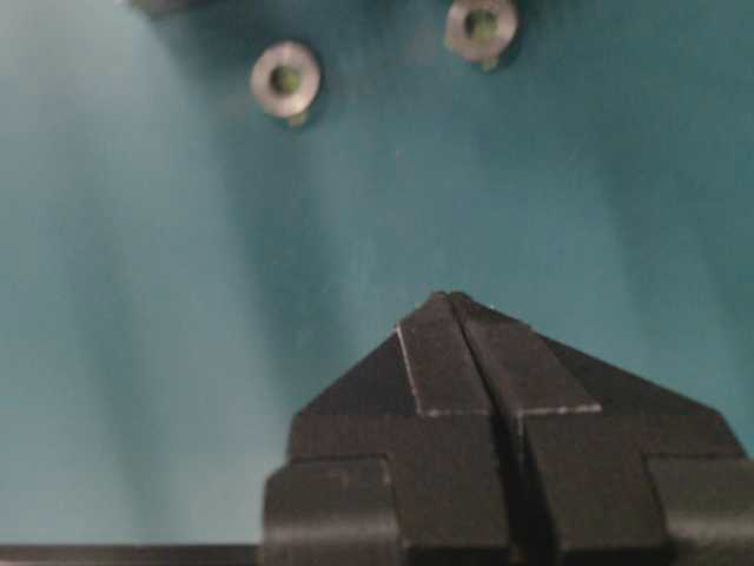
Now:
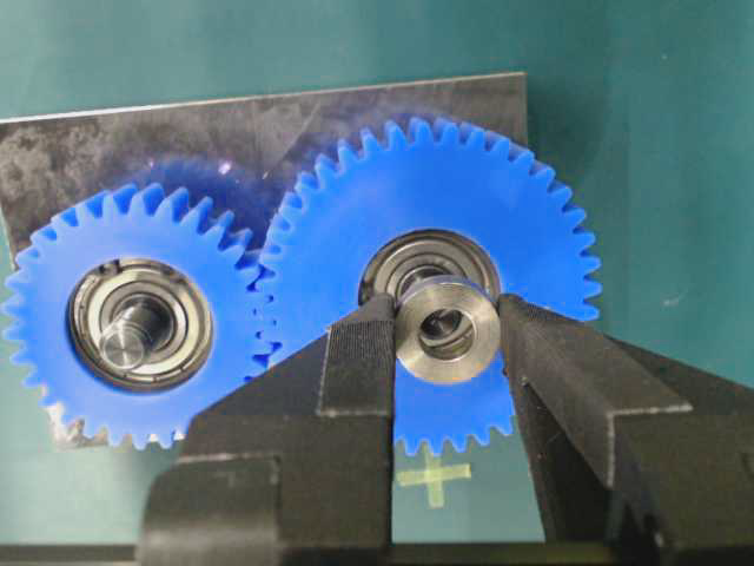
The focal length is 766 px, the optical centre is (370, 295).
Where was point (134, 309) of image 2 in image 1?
out of view
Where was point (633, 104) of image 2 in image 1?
out of view
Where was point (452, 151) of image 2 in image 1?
out of view
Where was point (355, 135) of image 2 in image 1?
out of view
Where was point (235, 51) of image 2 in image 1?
out of view
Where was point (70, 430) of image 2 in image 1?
out of view
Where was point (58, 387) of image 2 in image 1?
out of view
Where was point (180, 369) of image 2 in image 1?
out of view
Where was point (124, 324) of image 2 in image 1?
out of view
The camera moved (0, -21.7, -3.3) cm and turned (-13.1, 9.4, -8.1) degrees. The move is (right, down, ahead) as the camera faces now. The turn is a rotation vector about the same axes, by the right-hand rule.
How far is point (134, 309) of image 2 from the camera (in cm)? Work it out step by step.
Same point in image 1: out of view, so can't triangulate
Depth ≈ 18.5 cm
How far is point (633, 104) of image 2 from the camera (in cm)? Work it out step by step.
Same point in image 1: out of view, so can't triangulate
Depth ≈ 24.8 cm
